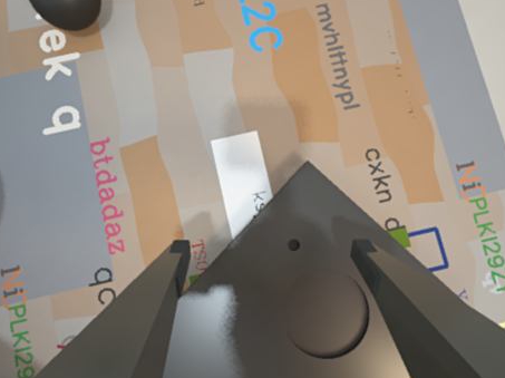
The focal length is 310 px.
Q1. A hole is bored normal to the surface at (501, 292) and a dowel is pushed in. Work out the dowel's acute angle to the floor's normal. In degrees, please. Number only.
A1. 0

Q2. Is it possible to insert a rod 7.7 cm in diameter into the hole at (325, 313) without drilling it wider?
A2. No.

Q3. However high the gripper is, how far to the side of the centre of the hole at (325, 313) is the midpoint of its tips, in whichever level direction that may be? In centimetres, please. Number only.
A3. 5.2

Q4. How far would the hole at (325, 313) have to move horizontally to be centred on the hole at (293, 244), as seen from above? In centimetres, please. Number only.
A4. 4.2

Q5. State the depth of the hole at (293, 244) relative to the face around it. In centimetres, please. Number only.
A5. 0.6

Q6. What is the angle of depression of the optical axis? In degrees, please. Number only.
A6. 84

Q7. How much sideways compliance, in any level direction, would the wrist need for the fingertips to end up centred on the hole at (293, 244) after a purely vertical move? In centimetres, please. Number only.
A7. 1.7

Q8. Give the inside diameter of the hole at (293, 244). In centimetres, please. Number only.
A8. 0.7

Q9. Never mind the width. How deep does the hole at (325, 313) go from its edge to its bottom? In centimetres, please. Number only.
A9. 0.3

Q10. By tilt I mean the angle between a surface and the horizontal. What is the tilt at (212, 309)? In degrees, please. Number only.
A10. 0

